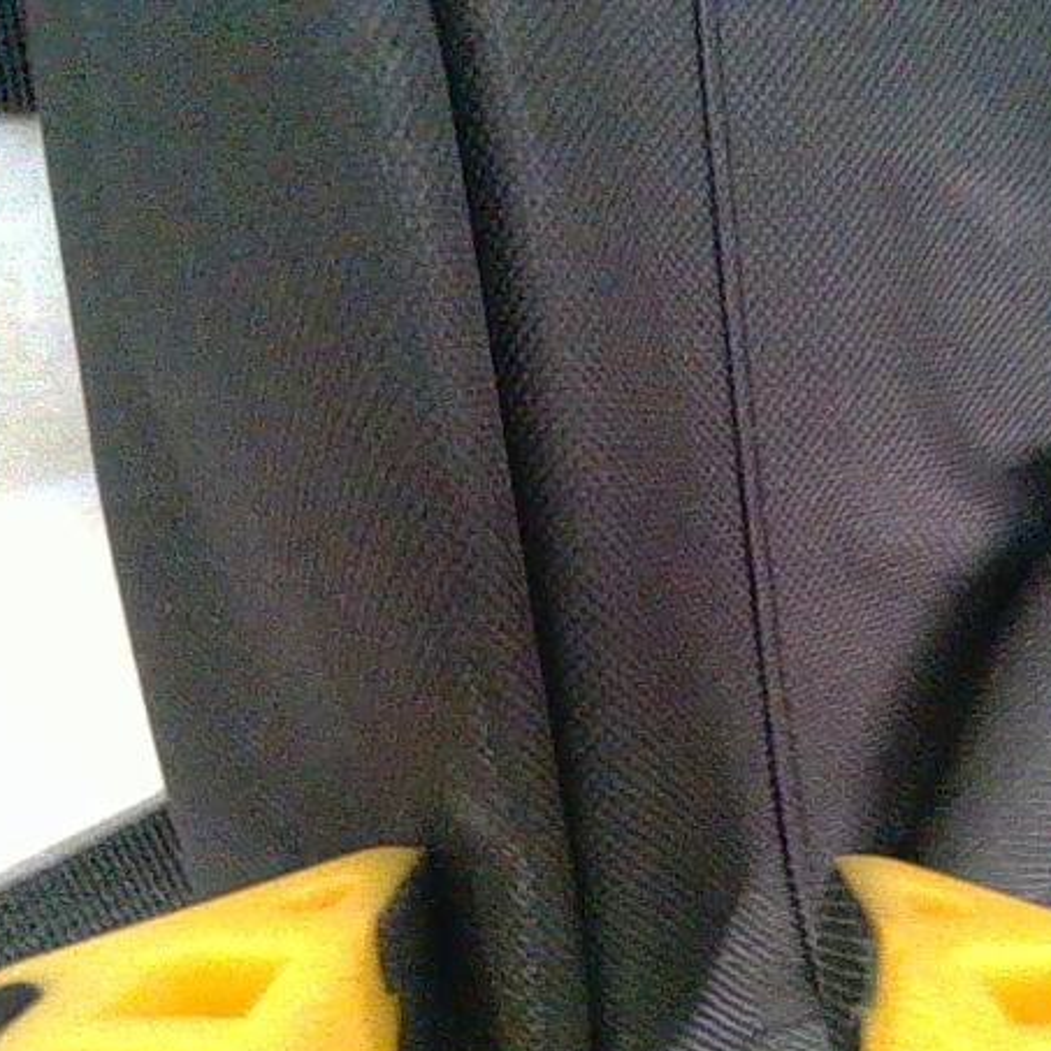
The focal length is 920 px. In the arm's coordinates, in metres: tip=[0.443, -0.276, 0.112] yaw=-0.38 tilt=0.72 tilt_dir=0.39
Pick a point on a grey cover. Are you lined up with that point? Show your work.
Grey cover: pixel (697, 451)
Spot straight below the gripper: (630, 897)
Gap right in the picture ≈ 0.007 m
Gap up in the picture ≈ 0.047 m
Picture right, in the arm's axes = (cos(yaw), sin(yaw)) = (cos(-0.38), sin(-0.38)) = (0.929, -0.371)
Picture up, in the arm's axes = (-sin(yaw), cos(yaw)) = (0.371, 0.929)
Move = gap right × picture right + gap up × picture up = 0.007 × (0.929, -0.371) + 0.047 × (0.371, 0.929) = (0.024, 0.041) m
Goal = tip + move = (0.443, -0.276) + (0.024, 0.041) = (0.467, -0.235) m
Length of the move = √(0.024² + 0.041²) = 0.048 m
Lined up (within 0.02 m)? 0.048 ≥ 0.02, so no
